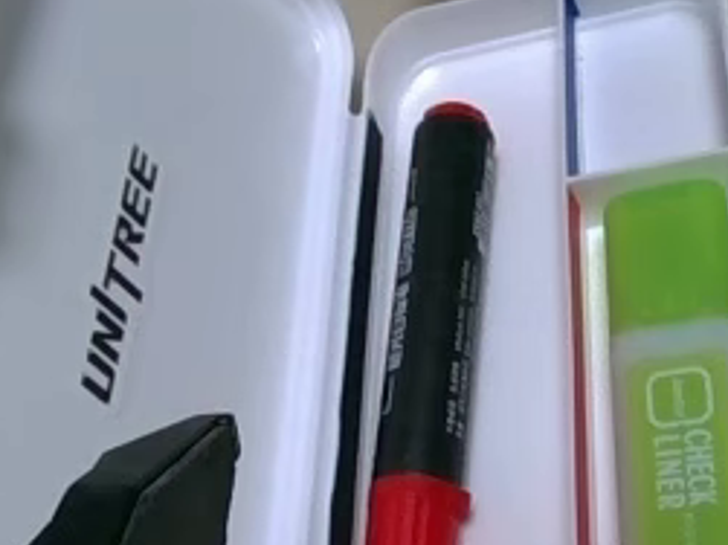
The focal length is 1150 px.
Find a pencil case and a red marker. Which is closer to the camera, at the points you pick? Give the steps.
Pencil case: pixel (65, 253), depth ≈ 19.1 cm
Red marker: pixel (413, 378), depth ≈ 21.7 cm
Comparison: 19.1 < 21.7
Closer to the camera: pencil case
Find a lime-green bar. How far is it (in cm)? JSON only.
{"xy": [685, 447], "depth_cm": 19.6}
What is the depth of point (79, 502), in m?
0.096
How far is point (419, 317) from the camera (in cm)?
22.3
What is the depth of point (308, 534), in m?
0.210
